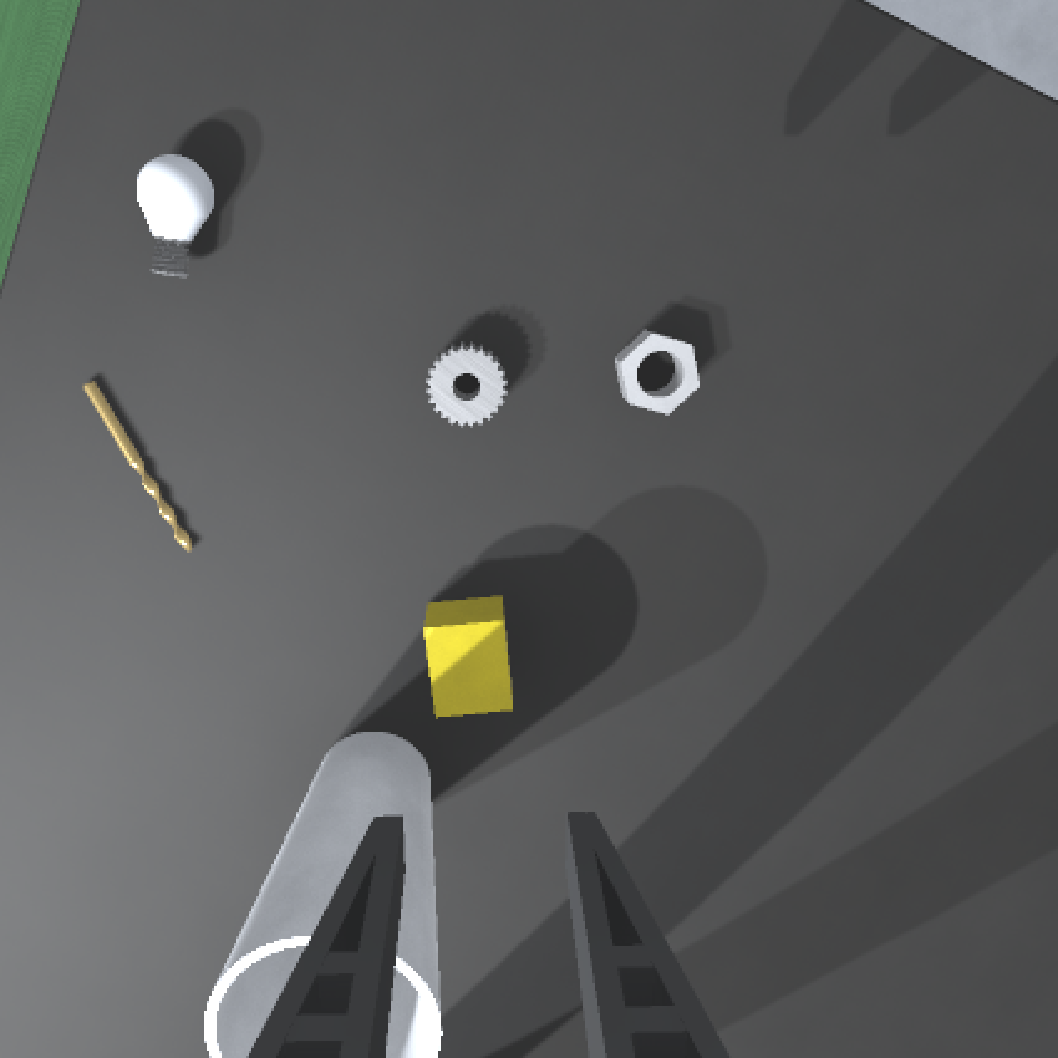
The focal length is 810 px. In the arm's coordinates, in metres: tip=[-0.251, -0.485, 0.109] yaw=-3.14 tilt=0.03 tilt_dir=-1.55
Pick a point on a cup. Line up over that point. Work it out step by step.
Cup: at (304, 889)
Spot straight below the gripper: (483, 512)
Error right in the image ~ -0.053 m
Error up in the image ~ -0.086 m
Image right, in the arm's axes = (cos(yaw), sin(yaw)) = (cos(-3.14), sin(-3.14)) = (-1.000, -0.002)
Image up, in the arm's axes = (-sin(yaw), cos(yaw)) = (0.002, -1.000)
Move = error right * image right + error up * image up = -0.053 * (-1.000, -0.002) + (-0.086) * (0.002, -1.000) = (0.053, 0.086) m
New position = tip + move = (-0.251, -0.485) + (0.053, 0.086) = (-0.198, -0.399) m
Distance to move = sqrt(0.053**2 + 0.086**2) = 0.101 m
Lined up before moving (within 0.02 m)? 0.101 >= 0.02, so no
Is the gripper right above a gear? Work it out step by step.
Gear: at (466, 402)
Spot straight below the gripper: (483, 512)
Error right in the image ~ -0.005 m
Error up in the image ~ 0.046 m
Image right, in the arm's axes = (cos(yaw), sin(yaw)) = (cos(-3.14), sin(-3.14)) = (-1.000, -0.002)
Image up, in the arm's axes = (-sin(yaw), cos(yaw)) = (0.002, -1.000)
Move = error right * image right + error up * image up = -0.005 * (-1.000, -0.002) + 0.046 * (0.002, -1.000) = (0.005, -0.046) m
New position = tip + move = (-0.251, -0.485) + (0.005, -0.046) = (-0.246, -0.531) m
Distance to move = sqrt(0.005**2 + (-0.046)**2) = 0.046 m
Lined up (within 0.02 m)? 0.046 >= 0.02, so no
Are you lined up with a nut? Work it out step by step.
Nut: at (678, 382)
Spot straight below the gripper: (483, 512)
Error right in the image ~ 0.070 m
Error up in the image ~ 0.051 m
Image right, in the arm's axes = (cos(yaw), sin(yaw)) = (cos(-3.14), sin(-3.14)) = (-1.000, -0.002)
Image up, in the arm's axes = (-sin(yaw), cos(yaw)) = (0.002, -1.000)
Move = error right * image right + error up * image up = 0.070 * (-1.000, -0.002) + 0.051 * (0.002, -1.000) = (-0.070, -0.051) m
New position = tip + move = (-0.251, -0.485) + (-0.070, -0.051) = (-0.321, -0.536) m
Distance to move = sqrt((-0.070)**2 + (-0.051)**2) = 0.087 m
Lined up (within 0.02 m)? 0.087 >= 0.02, so no
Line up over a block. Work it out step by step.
Block: at (469, 655)
Spot straight below the gripper: (483, 512)
Error right in the image ~ -0.005 m
Error up in the image ~ -0.048 m
Image right, in the arm's axes = (cos(yaw), sin(yaw)) = (cos(-3.14), sin(-3.14)) = (-1.000, -0.002)
Image up, in the arm's axes = (-sin(yaw), cos(yaw)) = (0.002, -1.000)
Move = error right * image right + error up * image up = -0.005 * (-1.000, -0.002) + (-0.048) * (0.002, -1.000) = (0.005, 0.048) m
New position = tip + move = (-0.251, -0.485) + (0.005, 0.048) = (-0.246, -0.437) m
Distance to move = sqrt(0.005**2 + 0.048**2) = 0.048 m
Lined up before moving (within 0.02 m)? 0.048 >= 0.02, so no
